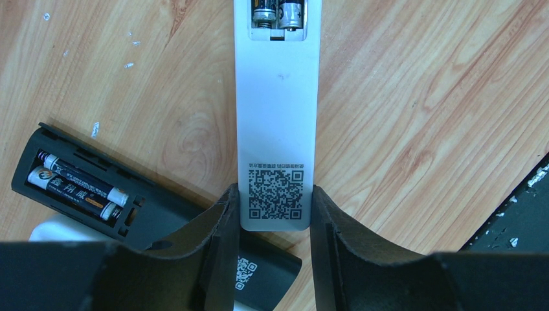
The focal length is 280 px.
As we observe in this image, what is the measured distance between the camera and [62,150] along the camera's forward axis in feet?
0.434

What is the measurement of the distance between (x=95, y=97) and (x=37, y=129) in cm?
3.0

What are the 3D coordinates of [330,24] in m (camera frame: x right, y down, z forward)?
(0.024, -0.063, 0.131)

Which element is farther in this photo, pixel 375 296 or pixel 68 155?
pixel 68 155

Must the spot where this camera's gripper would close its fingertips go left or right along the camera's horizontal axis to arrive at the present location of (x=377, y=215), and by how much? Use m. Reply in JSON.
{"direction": "right", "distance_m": 0.057}

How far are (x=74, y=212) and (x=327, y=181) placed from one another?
5.17 inches

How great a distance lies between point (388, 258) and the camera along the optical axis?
2.48 inches

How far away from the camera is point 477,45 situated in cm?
13.6

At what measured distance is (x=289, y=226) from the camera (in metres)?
0.137

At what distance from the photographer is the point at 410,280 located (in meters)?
0.042

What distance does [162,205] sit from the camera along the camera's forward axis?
0.139 meters

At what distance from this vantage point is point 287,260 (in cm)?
15.3

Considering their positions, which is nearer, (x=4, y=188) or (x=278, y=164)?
(x=278, y=164)

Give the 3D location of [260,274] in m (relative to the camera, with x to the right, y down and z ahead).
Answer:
(-0.010, 0.062, 0.150)

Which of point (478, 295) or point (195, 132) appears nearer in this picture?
point (478, 295)

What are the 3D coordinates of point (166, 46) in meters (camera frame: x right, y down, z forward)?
(-0.053, -0.053, 0.132)

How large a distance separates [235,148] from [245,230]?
45mm

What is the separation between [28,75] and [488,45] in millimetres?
224

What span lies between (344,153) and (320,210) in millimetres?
49

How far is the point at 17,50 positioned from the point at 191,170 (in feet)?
0.318

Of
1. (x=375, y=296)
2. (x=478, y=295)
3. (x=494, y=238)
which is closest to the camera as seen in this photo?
(x=478, y=295)

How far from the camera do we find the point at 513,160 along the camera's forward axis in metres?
0.153

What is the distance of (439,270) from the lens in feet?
0.114

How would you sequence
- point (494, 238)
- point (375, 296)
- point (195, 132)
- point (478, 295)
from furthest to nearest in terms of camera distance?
point (494, 238), point (195, 132), point (375, 296), point (478, 295)

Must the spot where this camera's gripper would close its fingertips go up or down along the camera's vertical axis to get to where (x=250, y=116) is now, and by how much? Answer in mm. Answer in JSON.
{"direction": "up", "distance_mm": 35}

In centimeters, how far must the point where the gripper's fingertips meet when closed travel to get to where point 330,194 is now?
3.0

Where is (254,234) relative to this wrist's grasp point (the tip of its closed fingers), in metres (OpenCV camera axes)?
(-0.013, 0.027, 0.011)
